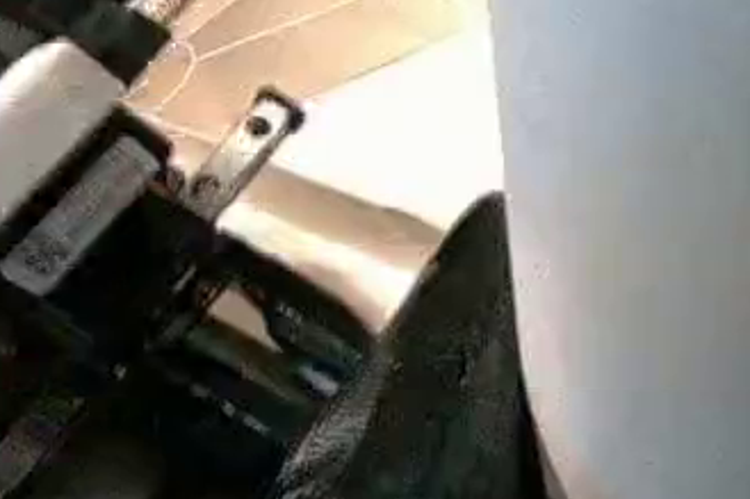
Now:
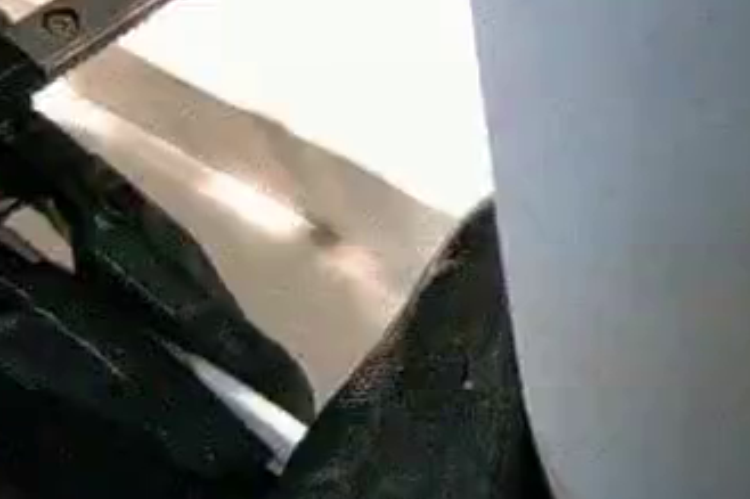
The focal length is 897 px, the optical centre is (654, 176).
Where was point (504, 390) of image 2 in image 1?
on the gripper
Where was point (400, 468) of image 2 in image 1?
on the gripper
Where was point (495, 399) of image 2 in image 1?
on the gripper
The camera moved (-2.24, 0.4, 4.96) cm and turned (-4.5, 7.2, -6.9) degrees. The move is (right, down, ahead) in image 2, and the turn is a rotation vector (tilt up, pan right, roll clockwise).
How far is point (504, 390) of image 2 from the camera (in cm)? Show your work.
Match in image 1: it moves with the camera, so can't triangulate
Estimated depth ≈ 7.0 cm
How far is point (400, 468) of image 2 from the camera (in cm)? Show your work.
Match in image 1: it moves with the camera, so can't triangulate
Estimated depth ≈ 6.3 cm
